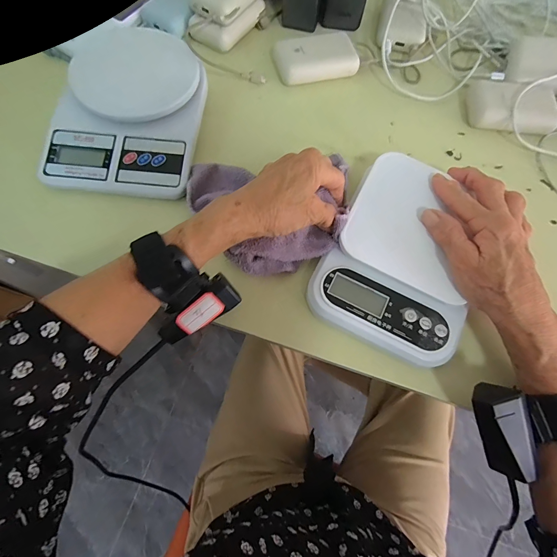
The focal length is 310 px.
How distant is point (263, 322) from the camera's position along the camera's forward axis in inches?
11.98

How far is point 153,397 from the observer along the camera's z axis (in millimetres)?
978

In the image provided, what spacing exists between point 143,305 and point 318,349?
6.28 inches

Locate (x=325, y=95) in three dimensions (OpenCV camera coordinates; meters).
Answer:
(0.061, -0.238, 0.410)

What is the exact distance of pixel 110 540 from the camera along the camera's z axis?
86.2 centimetres

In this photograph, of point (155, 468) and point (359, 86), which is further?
point (155, 468)

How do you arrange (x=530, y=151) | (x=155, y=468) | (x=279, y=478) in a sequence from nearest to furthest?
(x=530, y=151)
(x=279, y=478)
(x=155, y=468)

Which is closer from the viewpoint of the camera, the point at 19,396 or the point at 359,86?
the point at 19,396

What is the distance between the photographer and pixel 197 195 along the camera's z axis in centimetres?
33.1

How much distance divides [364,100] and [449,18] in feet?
0.71

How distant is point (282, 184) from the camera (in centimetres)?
24.9

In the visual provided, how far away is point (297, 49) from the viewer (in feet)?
1.31

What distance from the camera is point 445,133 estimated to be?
1.299 ft

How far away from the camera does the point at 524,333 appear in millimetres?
248

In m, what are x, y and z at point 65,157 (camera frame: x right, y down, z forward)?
(-0.230, -0.131, 0.341)

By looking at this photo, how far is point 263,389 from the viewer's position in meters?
0.52

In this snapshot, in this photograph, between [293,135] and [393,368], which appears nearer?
[393,368]

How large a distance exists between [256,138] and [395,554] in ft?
1.47

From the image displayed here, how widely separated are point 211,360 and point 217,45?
83.3 cm

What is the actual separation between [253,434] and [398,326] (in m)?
0.30

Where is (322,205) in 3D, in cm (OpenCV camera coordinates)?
(4.0, -6.6, 28.3)

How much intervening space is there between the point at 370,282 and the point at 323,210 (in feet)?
0.27

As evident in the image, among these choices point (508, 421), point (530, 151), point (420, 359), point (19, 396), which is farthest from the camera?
point (530, 151)
